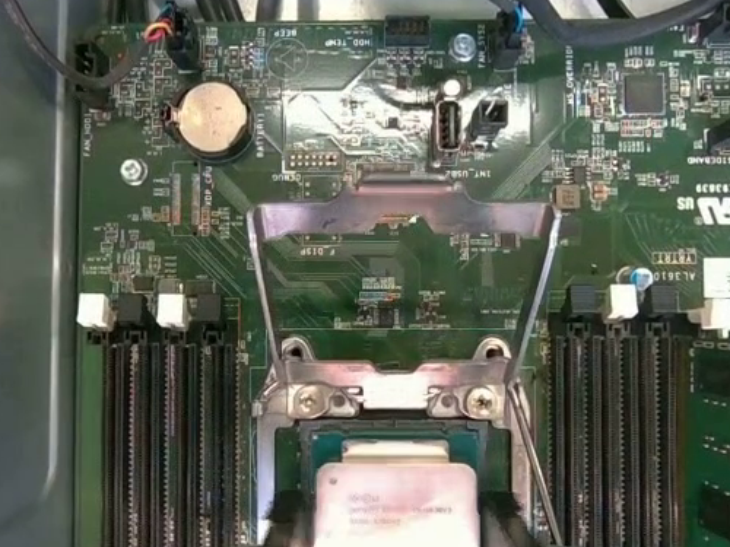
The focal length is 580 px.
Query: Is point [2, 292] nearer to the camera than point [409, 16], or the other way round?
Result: point [2, 292]
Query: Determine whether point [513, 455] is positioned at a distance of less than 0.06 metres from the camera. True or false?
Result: false
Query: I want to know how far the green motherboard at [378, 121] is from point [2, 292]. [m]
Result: around 0.107 metres
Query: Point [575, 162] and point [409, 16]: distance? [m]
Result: around 0.063 metres
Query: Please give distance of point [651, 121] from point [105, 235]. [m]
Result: around 0.159 metres
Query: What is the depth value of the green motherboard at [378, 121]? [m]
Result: around 0.167 metres
